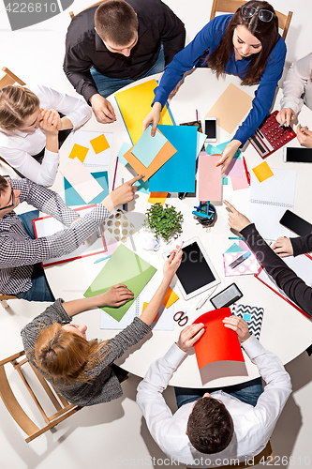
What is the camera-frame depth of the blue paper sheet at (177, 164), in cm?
160.3
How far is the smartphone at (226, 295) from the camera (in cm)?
153.1
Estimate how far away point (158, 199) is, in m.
1.627
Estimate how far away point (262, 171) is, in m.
1.625
